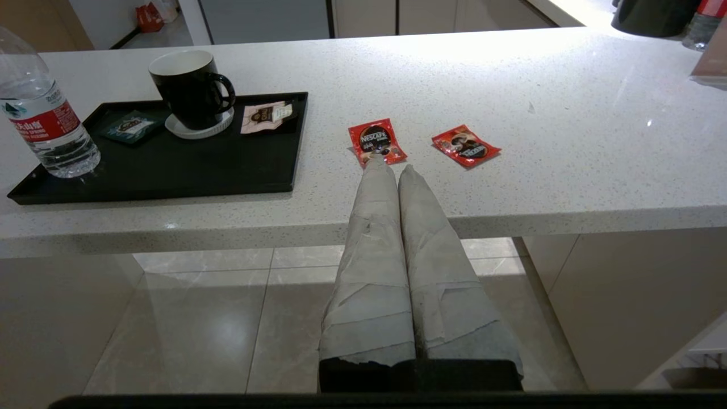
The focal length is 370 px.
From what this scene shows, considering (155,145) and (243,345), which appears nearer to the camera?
(155,145)

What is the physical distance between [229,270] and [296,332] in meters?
0.396

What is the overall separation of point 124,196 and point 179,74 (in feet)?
0.584

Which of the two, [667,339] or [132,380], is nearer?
[667,339]

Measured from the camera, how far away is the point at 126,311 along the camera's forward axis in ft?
4.322

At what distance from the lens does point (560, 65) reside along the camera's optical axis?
711 mm

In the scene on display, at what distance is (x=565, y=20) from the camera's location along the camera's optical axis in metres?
0.982

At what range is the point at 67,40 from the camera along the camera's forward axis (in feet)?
8.299

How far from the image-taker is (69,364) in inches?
42.28

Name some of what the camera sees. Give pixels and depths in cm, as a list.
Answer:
- flat black kettle tray (170, 170): 50.2 cm

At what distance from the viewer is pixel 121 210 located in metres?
0.451

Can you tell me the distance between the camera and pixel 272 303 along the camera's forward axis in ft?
4.338

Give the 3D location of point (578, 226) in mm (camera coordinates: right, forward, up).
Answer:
(256, 446, -26)

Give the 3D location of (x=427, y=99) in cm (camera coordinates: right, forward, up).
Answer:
(10.1, 62.5, 18.0)

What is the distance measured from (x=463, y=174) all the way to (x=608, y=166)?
0.195m

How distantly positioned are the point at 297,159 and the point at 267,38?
1.736 meters

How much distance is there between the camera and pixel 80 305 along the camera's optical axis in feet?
3.675

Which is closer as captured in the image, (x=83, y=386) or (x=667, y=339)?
(x=667, y=339)
